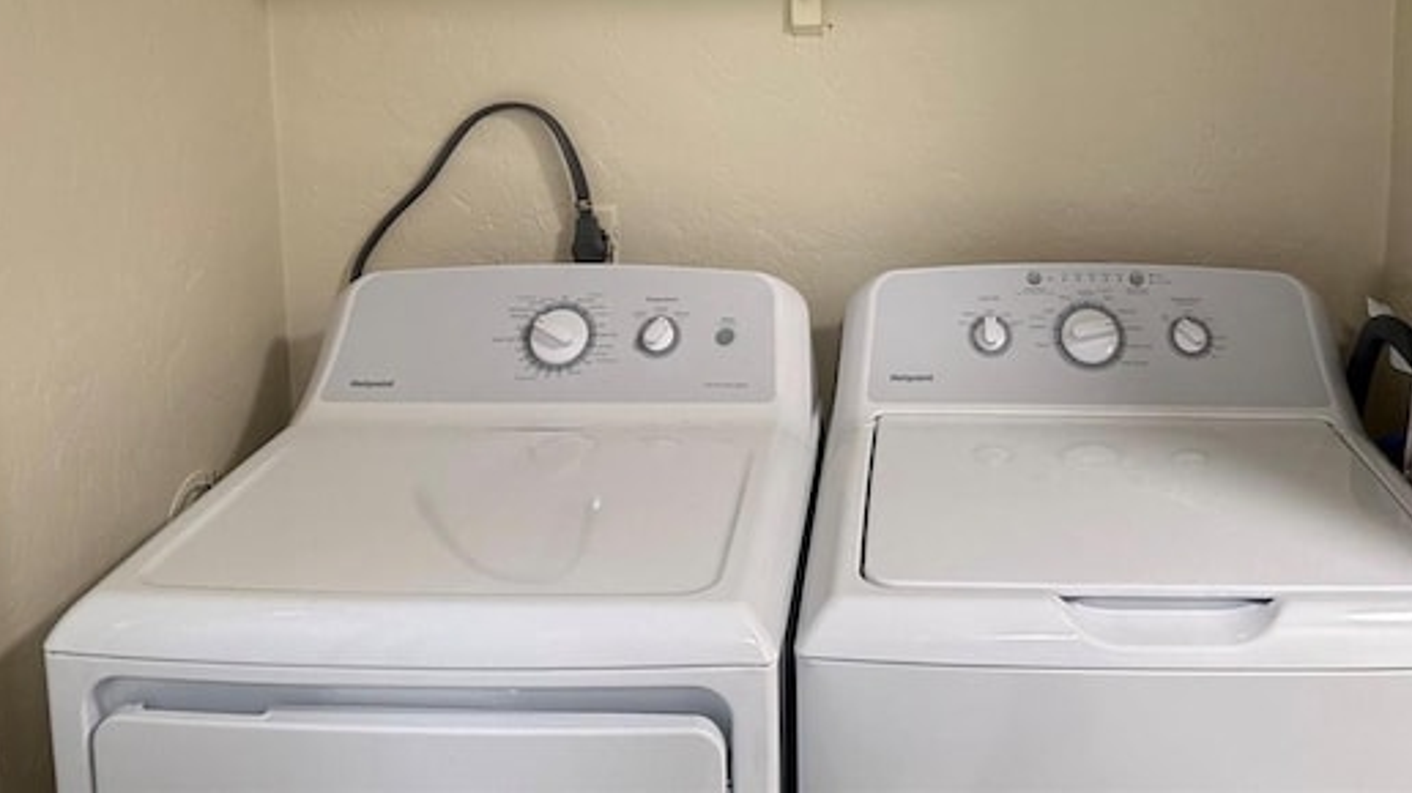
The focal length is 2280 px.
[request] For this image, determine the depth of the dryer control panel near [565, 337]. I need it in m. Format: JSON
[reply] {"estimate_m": 3.06}
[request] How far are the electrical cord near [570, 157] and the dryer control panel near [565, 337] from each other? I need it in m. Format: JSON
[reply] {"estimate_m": 0.36}
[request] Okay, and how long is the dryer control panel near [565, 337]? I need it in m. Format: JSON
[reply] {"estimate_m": 0.64}
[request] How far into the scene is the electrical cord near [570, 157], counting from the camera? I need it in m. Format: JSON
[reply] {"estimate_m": 3.33}
